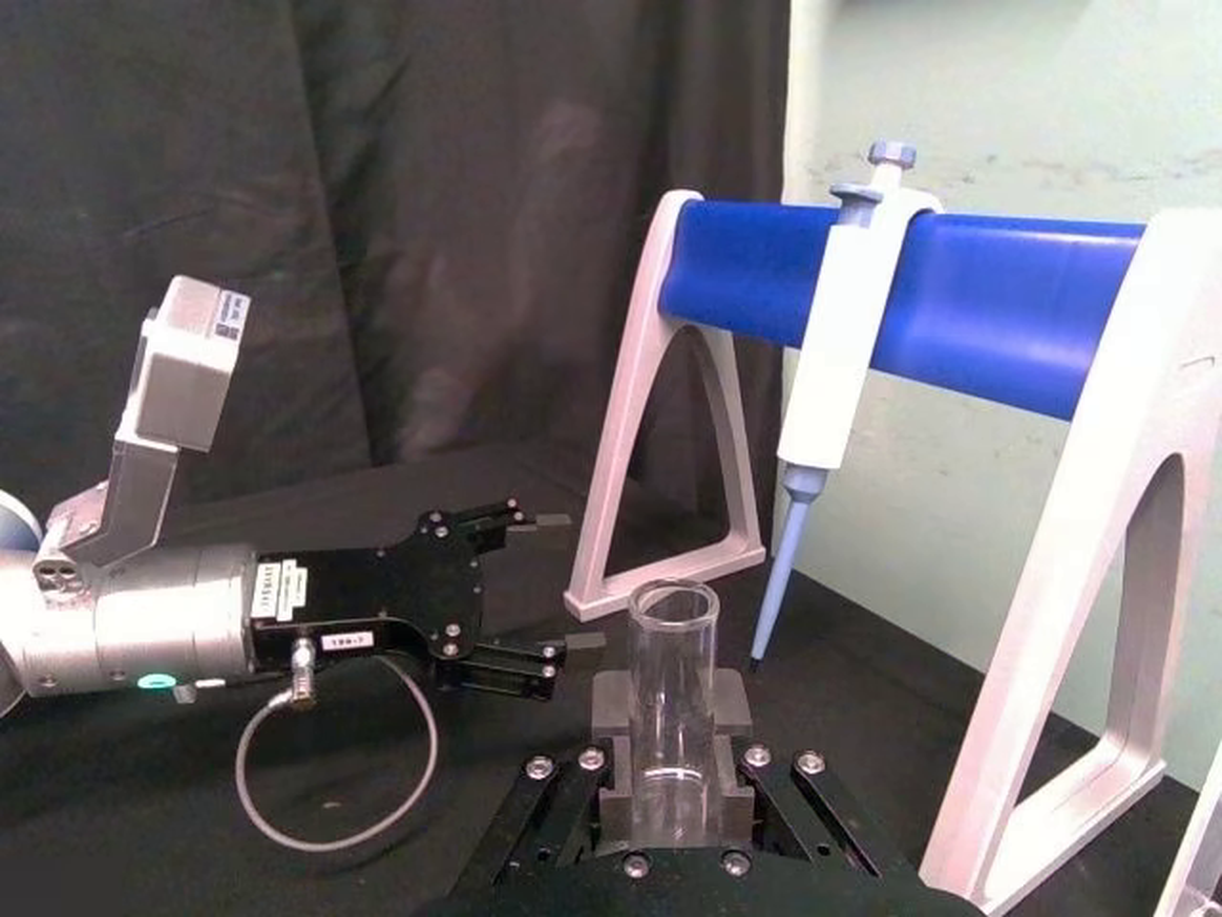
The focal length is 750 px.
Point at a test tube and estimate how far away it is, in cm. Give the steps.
Position in the image: (673, 612)
Edge pixels: (631, 713), (713, 713)
Apparent size = 713 − 631 = 82 px
Physical size ≈ 1.6 cm
Distance from the camera = focal length × physical size ÷ apparent size = 750 × 1.6 ÷ 82 = 14.6 cm
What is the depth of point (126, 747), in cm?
39.5
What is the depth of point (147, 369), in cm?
22.0
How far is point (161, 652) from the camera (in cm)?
29.3
